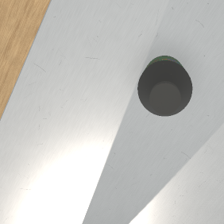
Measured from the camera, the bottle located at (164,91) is 24.4 cm away.
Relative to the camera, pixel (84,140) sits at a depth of 45.4 cm.
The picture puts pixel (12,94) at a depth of 45.6 cm.
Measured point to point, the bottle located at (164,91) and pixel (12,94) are 29.3 cm apart.
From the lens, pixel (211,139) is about 41.2 cm away.
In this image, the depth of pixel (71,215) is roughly 50.0 cm.
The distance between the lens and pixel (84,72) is 42.5 cm.
